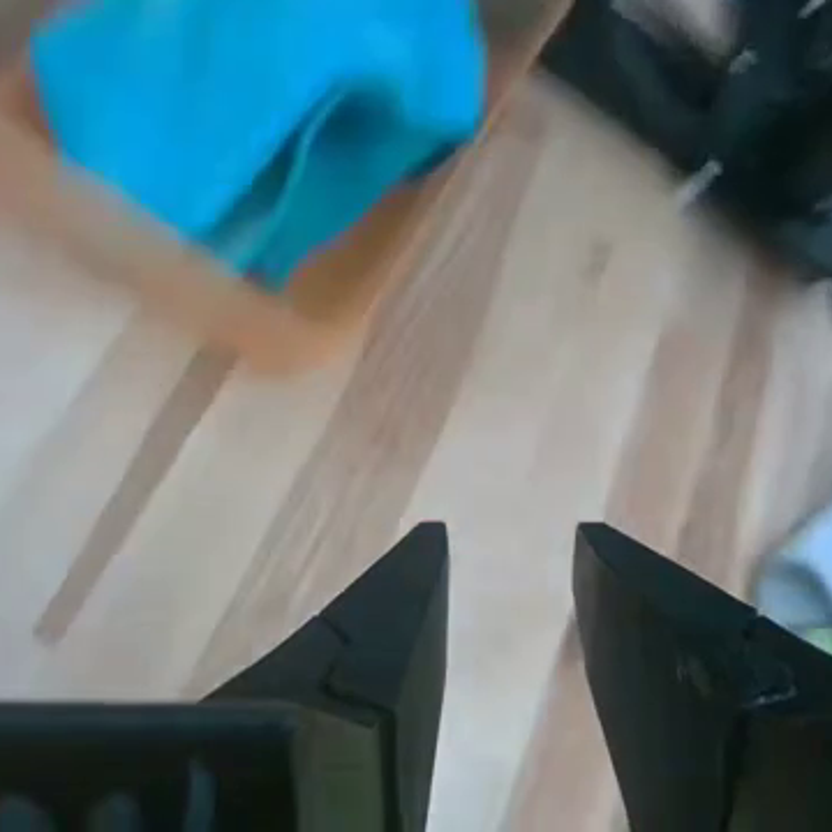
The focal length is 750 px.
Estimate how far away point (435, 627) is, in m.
0.082
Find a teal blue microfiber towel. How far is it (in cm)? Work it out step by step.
Pixel: (255, 112)
Edges: (58, 143), (458, 143)
Size in pixels = 458 − 58 = 400 px
Actual size ≈ 15.5 cm
Distance from the camera = focal length × actual size ÷ size in pixels = 750 × 15.5 ÷ 400 = 29.1 cm
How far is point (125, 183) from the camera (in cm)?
28.1
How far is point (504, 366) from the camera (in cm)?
35.6
